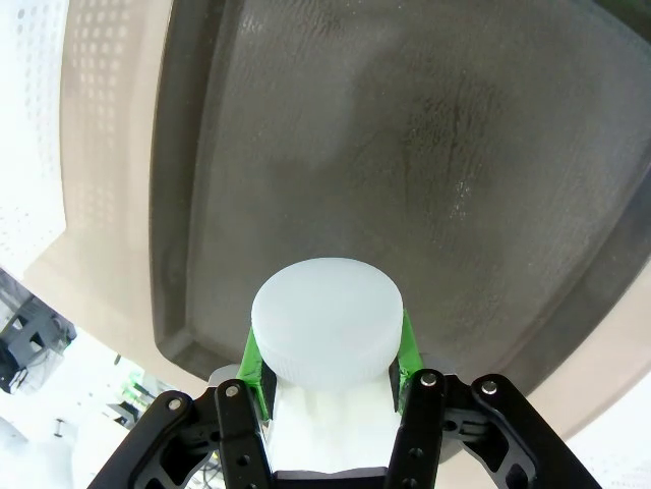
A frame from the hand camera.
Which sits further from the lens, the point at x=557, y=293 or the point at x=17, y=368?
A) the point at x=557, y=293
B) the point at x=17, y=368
B
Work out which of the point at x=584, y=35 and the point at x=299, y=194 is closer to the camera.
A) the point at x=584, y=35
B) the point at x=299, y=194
A
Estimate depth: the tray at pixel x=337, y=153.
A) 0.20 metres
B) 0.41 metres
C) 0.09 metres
A
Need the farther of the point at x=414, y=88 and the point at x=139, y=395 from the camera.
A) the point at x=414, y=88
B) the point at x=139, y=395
B
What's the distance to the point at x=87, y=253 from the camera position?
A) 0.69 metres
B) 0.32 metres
B
